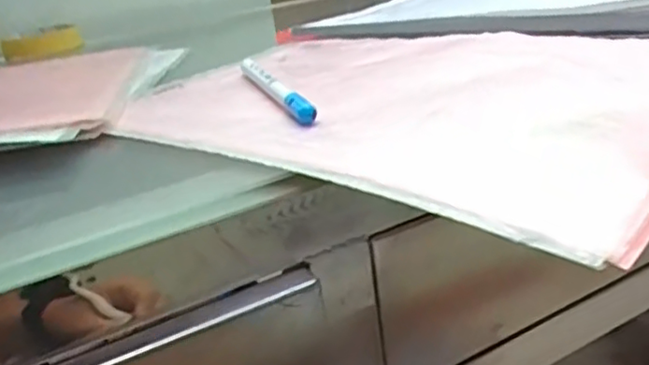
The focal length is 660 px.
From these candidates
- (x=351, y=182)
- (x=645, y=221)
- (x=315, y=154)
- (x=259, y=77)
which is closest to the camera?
(x=645, y=221)

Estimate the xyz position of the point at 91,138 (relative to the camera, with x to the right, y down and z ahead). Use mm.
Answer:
(-114, -21, 321)

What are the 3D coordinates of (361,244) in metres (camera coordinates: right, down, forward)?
(0.016, 0.026, 0.278)

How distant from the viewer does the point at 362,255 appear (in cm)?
28.0

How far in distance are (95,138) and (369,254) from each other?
14.8cm

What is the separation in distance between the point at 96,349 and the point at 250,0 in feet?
3.700

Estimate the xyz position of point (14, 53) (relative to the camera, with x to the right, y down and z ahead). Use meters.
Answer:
(-0.336, -0.139, 0.714)

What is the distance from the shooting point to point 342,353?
0.928 feet

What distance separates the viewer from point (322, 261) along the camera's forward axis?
271 millimetres

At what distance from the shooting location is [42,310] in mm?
235

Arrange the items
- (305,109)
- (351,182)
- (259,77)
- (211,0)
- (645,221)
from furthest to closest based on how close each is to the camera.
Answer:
(211,0)
(259,77)
(305,109)
(351,182)
(645,221)

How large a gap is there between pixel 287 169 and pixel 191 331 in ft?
0.225

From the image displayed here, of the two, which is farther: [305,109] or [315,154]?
[305,109]

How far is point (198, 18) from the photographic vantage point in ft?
3.795

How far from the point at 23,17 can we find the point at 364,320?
0.612m

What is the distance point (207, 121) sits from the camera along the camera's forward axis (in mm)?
322

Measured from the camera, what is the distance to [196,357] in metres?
0.245

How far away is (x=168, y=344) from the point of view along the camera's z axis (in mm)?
235

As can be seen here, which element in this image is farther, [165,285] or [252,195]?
[165,285]

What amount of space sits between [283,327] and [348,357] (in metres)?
0.045

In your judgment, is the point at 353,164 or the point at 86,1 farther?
the point at 86,1

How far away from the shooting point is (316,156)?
259 millimetres

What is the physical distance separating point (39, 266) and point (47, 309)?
0.030 m
